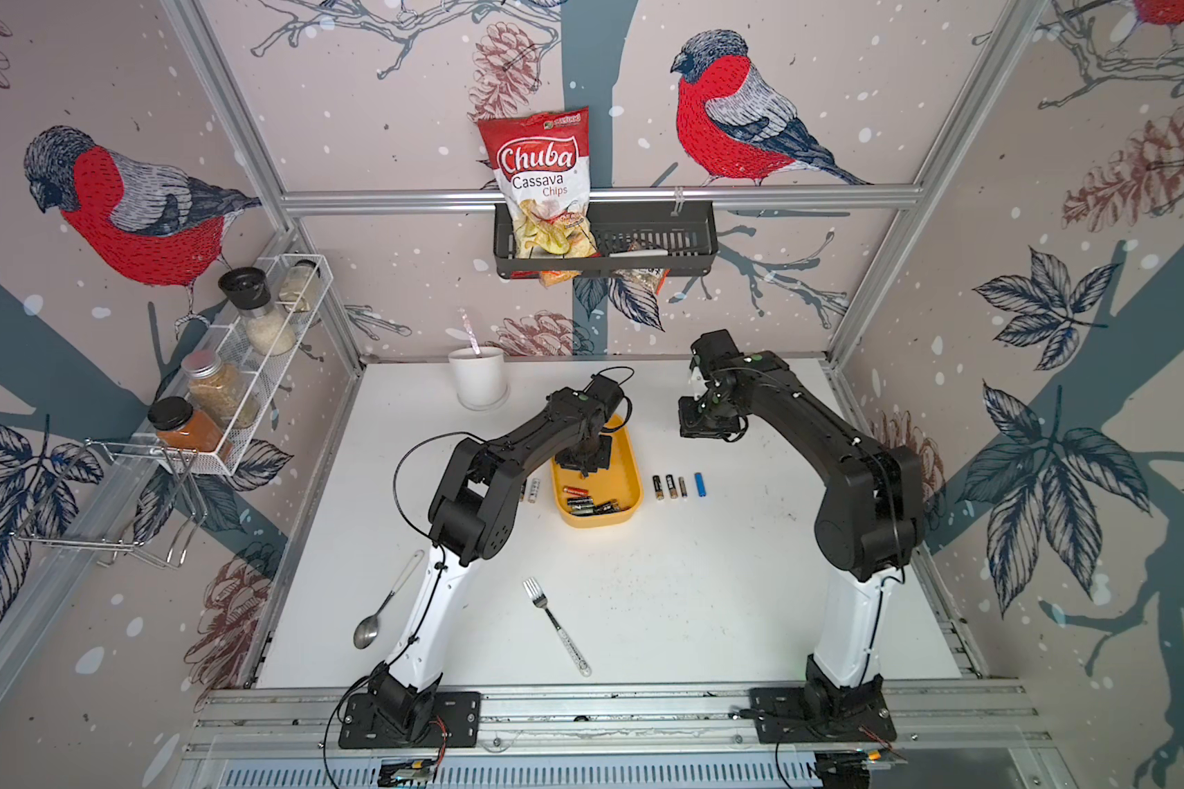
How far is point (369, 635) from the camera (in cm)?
83.2
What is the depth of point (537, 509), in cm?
98.2
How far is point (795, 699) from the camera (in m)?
0.76
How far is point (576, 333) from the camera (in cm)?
124.2
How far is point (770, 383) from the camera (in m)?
0.66
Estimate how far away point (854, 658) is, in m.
0.61
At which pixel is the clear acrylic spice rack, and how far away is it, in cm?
(263, 311), 76.3 cm
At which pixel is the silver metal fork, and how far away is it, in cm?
(532, 585), 87.5 cm
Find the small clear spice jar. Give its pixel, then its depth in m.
(297, 287), 0.859 m
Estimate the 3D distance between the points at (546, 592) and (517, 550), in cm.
9.4
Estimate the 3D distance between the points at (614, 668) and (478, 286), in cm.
80.4
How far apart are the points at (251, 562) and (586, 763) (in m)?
0.65
